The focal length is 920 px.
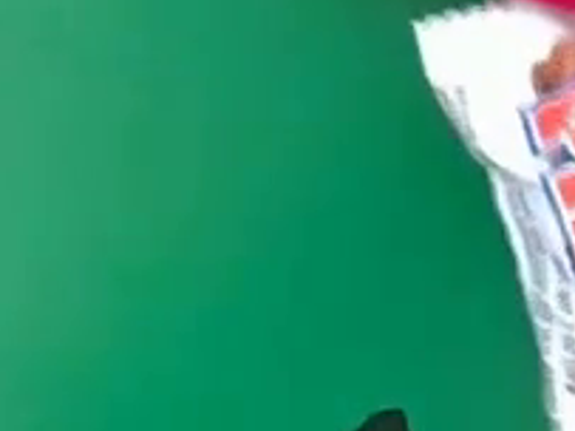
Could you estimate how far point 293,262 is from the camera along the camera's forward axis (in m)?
0.163

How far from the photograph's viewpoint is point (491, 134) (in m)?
0.133

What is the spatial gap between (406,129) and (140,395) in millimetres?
74

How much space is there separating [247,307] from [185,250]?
0.048 ft

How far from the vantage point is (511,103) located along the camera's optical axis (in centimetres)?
13.1

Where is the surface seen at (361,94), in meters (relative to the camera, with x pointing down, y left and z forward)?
(-0.019, -0.012, 0.153)

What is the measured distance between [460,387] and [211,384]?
0.047 metres

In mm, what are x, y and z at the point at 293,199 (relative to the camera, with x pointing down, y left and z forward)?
(-2, -2, 161)

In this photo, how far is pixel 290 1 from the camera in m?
0.154

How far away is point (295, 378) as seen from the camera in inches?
6.61

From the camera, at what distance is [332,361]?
164 millimetres

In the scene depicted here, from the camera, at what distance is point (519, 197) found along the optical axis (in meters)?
0.132

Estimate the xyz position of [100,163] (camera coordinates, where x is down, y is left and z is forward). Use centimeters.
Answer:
(-0.9, 3.1, 17.4)

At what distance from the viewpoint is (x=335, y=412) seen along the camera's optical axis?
6.55 inches

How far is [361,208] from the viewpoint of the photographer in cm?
15.6
